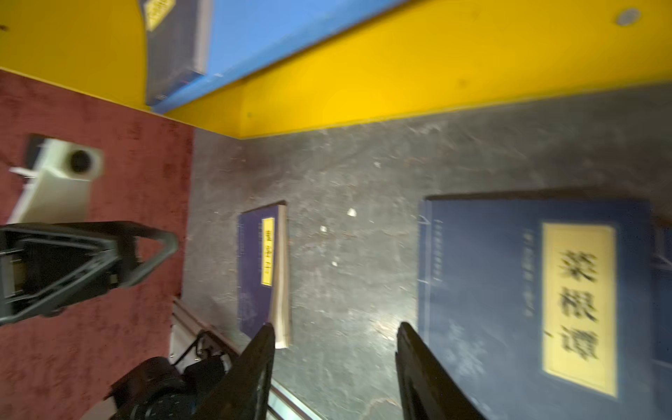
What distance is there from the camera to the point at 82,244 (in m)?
0.179

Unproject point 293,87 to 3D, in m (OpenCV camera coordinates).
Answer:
(-0.056, -0.160, 0.343)

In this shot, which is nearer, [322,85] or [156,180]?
[322,85]

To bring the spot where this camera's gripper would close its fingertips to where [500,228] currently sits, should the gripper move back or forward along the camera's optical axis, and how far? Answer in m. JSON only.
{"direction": "forward", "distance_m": 0.082}

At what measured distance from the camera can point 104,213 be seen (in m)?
0.523

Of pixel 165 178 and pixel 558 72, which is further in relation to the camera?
pixel 165 178

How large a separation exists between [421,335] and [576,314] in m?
0.107

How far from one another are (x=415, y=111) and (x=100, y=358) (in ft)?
2.582

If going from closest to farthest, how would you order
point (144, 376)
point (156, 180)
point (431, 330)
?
point (431, 330), point (144, 376), point (156, 180)

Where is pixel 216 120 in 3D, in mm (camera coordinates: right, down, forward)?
(-197, -133, 401)

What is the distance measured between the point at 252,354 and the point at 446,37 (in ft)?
0.860

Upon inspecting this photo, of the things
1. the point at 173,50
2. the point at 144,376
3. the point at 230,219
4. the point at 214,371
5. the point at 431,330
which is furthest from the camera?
the point at 230,219

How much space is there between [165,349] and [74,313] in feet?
0.717

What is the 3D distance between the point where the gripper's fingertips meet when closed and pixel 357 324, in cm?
18.6

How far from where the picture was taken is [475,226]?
18.7cm

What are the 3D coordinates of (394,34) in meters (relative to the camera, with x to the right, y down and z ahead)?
(0.064, -0.164, 0.243)

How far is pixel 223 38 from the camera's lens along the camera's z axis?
20.2cm

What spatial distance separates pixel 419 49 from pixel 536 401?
277 millimetres

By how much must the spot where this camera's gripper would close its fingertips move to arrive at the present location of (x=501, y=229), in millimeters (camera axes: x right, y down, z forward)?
(128, -33, 82)

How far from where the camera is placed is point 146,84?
0.321 meters

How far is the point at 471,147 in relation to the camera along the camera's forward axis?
0.203m

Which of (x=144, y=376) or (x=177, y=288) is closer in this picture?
(x=144, y=376)

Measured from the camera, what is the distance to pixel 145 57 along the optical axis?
1.065 feet

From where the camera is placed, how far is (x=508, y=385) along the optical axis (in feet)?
0.552

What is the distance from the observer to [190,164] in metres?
0.648

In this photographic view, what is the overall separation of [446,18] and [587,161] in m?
0.155

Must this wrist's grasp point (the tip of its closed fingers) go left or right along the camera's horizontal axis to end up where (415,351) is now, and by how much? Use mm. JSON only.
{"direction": "right", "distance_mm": 28}
